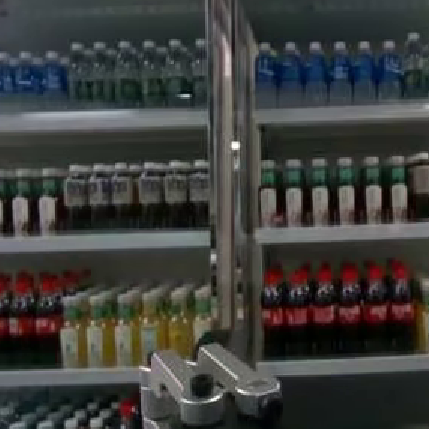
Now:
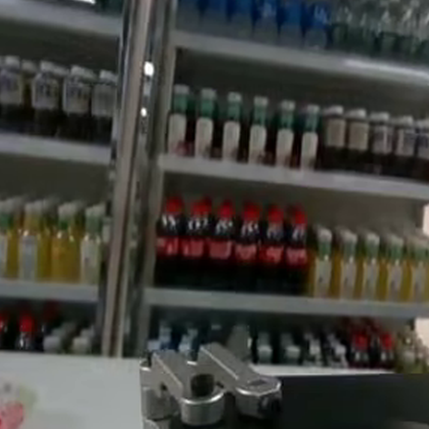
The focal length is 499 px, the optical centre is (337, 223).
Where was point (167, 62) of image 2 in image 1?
[252, 141]
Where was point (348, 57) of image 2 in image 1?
[425, 102]
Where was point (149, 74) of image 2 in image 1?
[236, 154]
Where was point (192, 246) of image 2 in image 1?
[297, 314]
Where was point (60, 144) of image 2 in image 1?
[167, 234]
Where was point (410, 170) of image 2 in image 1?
out of view
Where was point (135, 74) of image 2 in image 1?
[224, 157]
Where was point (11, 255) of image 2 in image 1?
[135, 343]
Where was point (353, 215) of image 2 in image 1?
out of view
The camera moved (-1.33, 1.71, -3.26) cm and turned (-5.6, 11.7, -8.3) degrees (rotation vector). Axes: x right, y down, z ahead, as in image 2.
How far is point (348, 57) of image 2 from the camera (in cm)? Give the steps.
Same point in image 1: (425, 102)
Lens distortion: small
With the camera's turn undone = (425, 102) rotated by (5.6, -11.7, 8.3) degrees = (344, 59)
Disparity in x = 344 - 348 = -4 px, too small to triangulate
Depth by eye ≈ 142.9 cm
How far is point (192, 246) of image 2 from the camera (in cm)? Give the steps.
Same point in image 1: (297, 314)
Lens distortion: small
With the camera's turn undone = (297, 314) rotated by (5.6, -11.7, 8.3) degrees = (183, 253)
Disparity in x = 183 - 192 = -9 px, too small to triangulate
Depth by eye ≈ 134.5 cm
